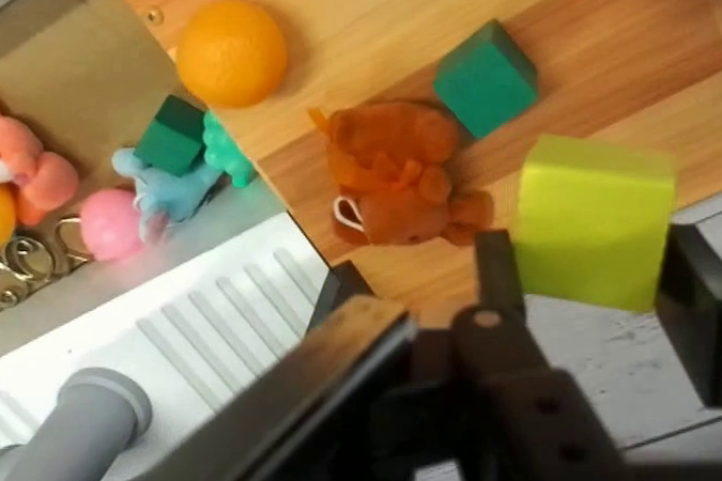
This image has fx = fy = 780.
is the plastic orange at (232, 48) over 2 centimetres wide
Yep.
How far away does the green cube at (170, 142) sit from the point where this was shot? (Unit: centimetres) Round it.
It's 42 centimetres away.
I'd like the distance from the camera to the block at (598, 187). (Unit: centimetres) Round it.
I'd estimate 15 centimetres.
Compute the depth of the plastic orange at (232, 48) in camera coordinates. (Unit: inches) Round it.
Its depth is about 11 inches.
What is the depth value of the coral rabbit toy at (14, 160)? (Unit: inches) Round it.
17 inches from the camera.
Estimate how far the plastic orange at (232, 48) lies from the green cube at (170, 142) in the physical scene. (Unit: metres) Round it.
Around 0.15 metres, point to point.
